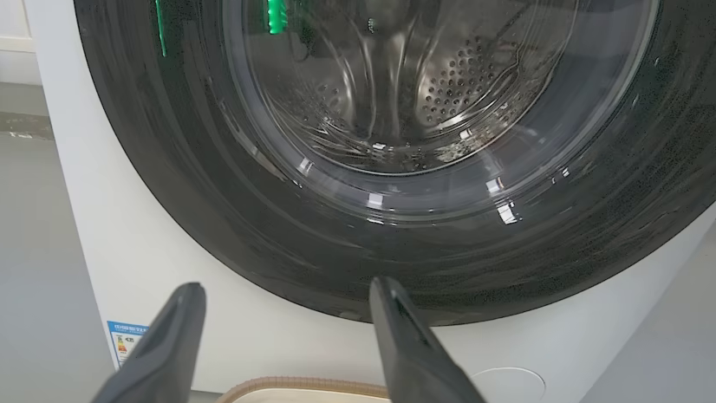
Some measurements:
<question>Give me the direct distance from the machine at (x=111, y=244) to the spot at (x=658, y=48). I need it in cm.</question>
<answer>roughly 45.4 cm</answer>
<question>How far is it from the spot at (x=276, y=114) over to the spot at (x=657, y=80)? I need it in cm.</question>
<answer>roughly 26.4 cm</answer>
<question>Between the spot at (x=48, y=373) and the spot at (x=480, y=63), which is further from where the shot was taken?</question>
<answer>the spot at (x=48, y=373)</answer>
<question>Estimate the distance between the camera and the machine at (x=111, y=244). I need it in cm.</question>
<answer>roughly 38.2 cm</answer>
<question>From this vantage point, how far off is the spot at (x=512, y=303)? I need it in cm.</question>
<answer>roughly 38.1 cm</answer>
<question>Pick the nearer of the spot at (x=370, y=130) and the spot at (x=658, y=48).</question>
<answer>the spot at (x=658, y=48)</answer>
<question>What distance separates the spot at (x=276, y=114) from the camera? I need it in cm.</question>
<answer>roughly 34.5 cm</answer>
